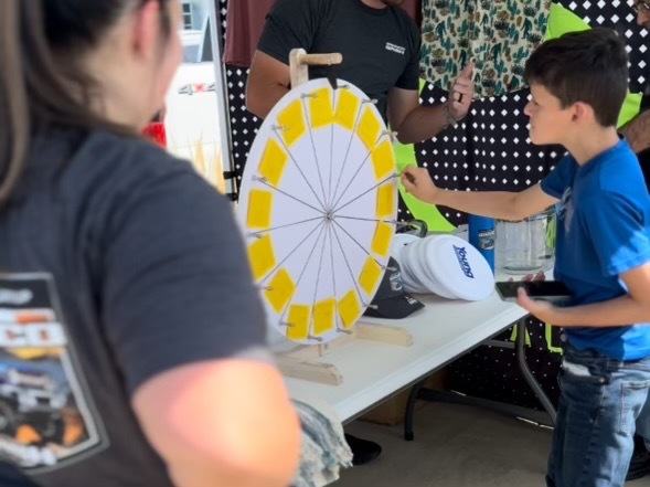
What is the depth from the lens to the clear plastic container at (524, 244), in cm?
237.9
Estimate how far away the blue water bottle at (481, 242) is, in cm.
223.6
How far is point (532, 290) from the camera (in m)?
1.612
